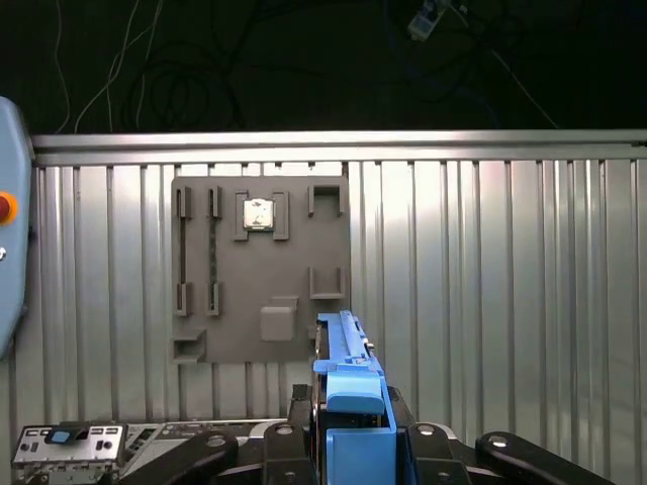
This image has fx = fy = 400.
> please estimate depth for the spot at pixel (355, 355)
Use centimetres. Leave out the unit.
15.7
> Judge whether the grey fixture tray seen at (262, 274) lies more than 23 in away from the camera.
No
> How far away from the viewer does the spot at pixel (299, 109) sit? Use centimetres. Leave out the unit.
131.3
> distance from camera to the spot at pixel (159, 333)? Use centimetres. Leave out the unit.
47.3
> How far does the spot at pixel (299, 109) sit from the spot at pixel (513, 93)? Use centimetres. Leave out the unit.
72.2
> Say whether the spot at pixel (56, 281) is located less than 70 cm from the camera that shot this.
Yes
